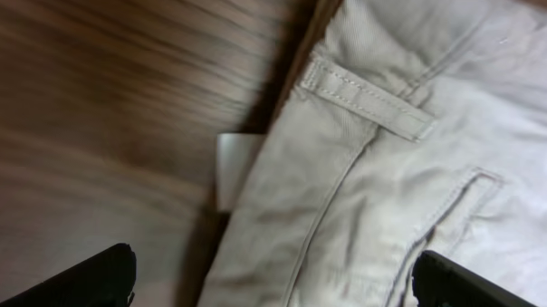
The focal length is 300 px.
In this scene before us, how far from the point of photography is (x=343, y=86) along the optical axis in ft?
0.420

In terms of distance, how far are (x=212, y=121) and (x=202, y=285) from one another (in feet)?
0.272

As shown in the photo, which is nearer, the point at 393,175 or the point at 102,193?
the point at 102,193

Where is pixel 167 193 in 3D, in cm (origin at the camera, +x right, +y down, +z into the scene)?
(-4.6, 1.7, 12.8)

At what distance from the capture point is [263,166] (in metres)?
0.132

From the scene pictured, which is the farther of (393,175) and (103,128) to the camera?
(393,175)

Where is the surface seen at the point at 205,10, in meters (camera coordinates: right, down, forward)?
(-0.026, -0.054, 0.112)

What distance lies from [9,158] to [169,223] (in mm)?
64

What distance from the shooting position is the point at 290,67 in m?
0.126

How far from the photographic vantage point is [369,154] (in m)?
0.139

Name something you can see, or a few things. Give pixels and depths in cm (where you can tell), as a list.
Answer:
- small white tag [230, 169]: 13.3 cm
- shorts [411, 174]

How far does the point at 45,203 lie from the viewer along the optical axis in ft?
0.382

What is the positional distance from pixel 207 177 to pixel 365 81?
8.2 centimetres

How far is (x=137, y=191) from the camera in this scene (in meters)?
0.125

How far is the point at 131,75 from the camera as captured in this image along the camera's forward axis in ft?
0.366

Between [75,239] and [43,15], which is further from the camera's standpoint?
[75,239]

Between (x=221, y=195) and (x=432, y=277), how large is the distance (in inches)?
3.48

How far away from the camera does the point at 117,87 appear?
0.366 ft
